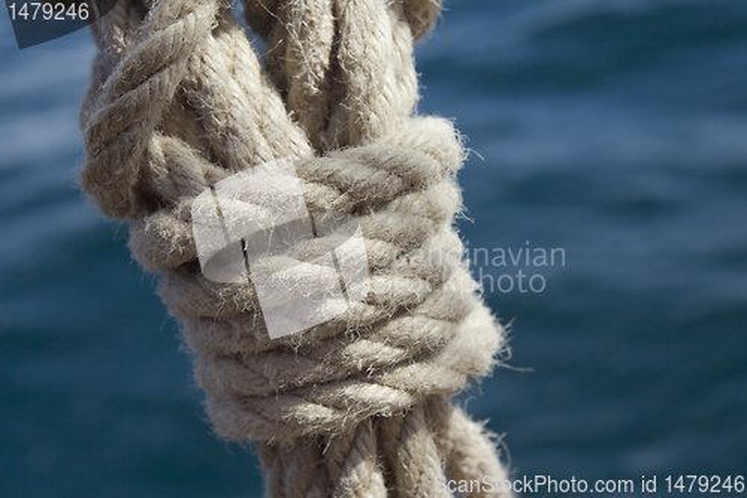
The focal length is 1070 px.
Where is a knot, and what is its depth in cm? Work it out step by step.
Position in the image: (360, 340)
Endpoints: (199, 382), (459, 208)
Size in the image = √((459 - 199)² + (382 - 208)²) = 313 px
True size ≈ 8.5 cm
Depth = focal length × true size / size in the image = 1070 × 8.5 / 313 = 29.1 cm
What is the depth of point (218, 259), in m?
0.283
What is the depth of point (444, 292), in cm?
29.9
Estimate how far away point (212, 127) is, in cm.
28.4
